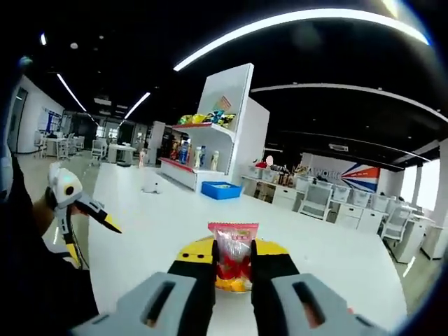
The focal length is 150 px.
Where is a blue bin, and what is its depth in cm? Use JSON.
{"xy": [211, 189], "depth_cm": 104.5}
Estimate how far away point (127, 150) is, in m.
5.133
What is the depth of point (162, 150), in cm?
725.5
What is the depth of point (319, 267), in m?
0.352
